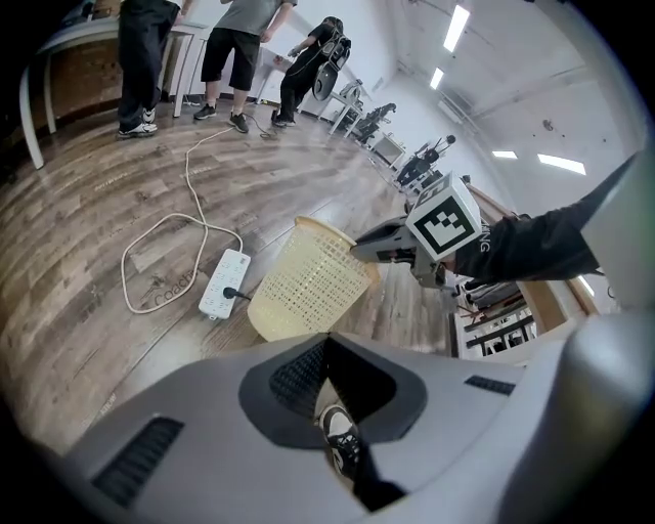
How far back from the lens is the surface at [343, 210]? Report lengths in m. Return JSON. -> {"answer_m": 1.094}
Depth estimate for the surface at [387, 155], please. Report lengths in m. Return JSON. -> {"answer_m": 4.393}
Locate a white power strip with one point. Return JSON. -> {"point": [224, 284]}
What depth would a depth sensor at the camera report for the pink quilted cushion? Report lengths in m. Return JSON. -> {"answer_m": null}
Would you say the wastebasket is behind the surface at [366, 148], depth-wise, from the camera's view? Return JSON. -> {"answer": false}
